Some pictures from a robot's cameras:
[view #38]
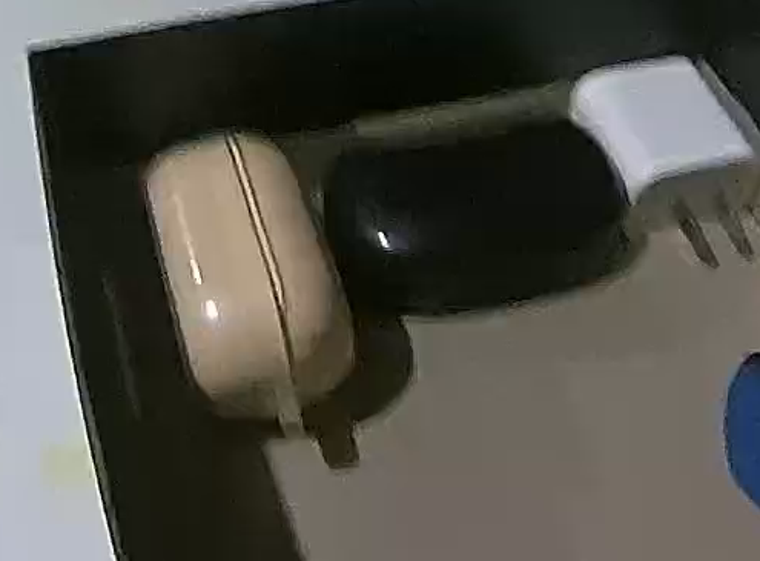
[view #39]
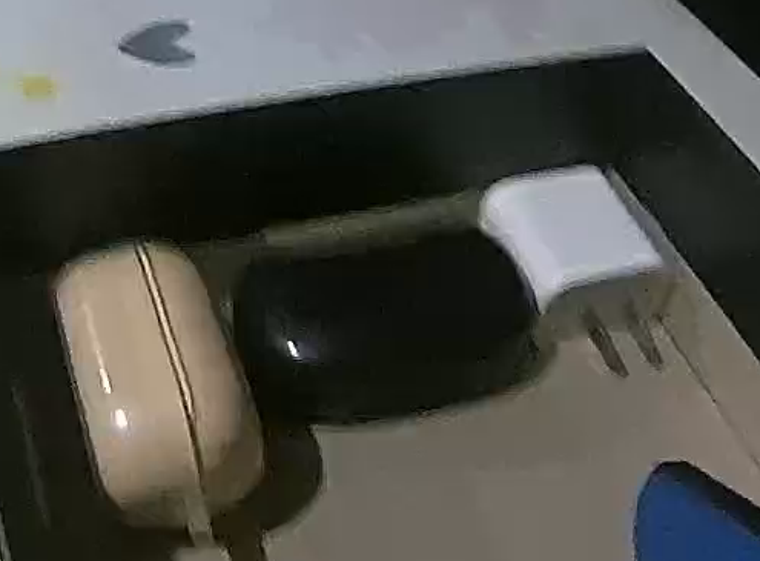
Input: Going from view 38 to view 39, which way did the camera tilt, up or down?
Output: Up.
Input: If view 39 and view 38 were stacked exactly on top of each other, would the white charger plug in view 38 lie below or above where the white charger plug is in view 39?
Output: Above.
